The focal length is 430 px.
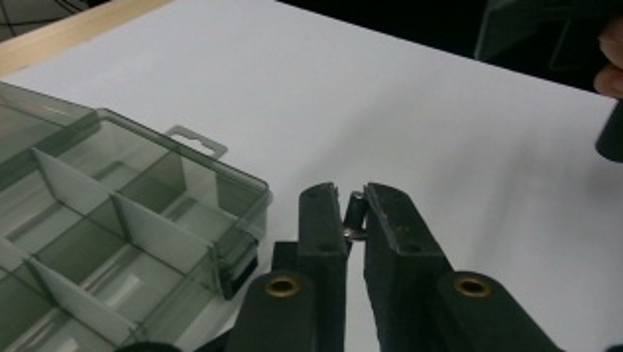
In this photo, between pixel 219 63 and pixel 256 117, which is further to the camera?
pixel 219 63

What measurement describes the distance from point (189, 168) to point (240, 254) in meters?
0.074

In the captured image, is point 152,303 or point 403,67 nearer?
point 152,303

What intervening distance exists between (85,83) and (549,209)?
0.379 metres

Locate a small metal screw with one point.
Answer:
(352, 217)

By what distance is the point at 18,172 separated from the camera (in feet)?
0.784

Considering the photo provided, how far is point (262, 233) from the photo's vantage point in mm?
245

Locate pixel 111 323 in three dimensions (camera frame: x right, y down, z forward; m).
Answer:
(-0.086, 0.063, 0.180)

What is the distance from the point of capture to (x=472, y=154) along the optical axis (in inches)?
13.14

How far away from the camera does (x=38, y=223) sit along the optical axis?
0.249 meters

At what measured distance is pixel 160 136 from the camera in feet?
0.842

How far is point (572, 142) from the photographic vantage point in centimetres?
35.6

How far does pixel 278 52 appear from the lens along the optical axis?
17.15 inches

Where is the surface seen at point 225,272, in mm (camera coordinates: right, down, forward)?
(-42, 47, 207)

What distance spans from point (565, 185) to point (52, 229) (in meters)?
0.347

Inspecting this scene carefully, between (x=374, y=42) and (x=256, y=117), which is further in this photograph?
(x=374, y=42)

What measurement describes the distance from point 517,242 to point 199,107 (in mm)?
259

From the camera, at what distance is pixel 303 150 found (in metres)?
0.323
